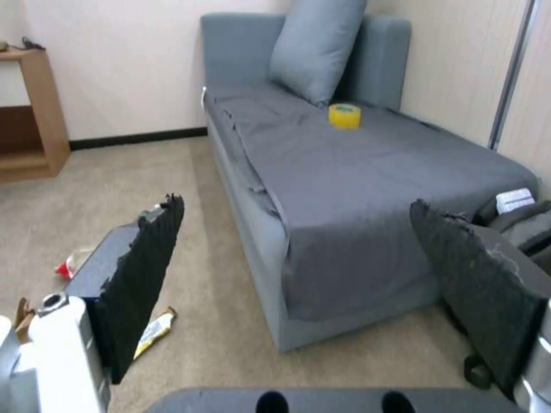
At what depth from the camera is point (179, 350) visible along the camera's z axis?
72.1cm

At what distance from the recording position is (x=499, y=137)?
2.813 ft

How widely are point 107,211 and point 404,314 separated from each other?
3.899 ft

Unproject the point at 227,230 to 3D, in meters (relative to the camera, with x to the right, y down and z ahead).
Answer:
(-0.196, 0.072, 1.119)

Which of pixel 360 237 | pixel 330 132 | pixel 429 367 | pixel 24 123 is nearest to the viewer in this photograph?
pixel 360 237

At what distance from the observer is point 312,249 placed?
548mm

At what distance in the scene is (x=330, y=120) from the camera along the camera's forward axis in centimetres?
104.7

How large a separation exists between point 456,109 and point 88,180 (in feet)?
5.399

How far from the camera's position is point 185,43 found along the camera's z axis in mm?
1728

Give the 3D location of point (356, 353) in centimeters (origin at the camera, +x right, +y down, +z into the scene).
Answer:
(21.1, 28.9, 73.3)

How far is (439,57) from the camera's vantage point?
3.394 feet

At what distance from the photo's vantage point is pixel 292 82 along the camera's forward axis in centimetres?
138.9

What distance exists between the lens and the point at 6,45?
1.328m

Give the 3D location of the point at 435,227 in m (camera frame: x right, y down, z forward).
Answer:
(0.063, 0.006, 0.110)

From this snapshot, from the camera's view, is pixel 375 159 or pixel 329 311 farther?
pixel 375 159

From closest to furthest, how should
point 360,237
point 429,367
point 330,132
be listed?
point 360,237 → point 429,367 → point 330,132

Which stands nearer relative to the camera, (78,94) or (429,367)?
(429,367)

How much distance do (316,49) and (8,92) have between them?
1.392m

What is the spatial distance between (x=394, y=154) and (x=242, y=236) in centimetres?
51.9

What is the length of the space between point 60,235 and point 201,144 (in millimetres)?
909

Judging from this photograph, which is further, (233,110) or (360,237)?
(233,110)

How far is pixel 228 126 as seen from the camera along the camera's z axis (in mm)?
1011

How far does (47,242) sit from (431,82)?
4.992 ft
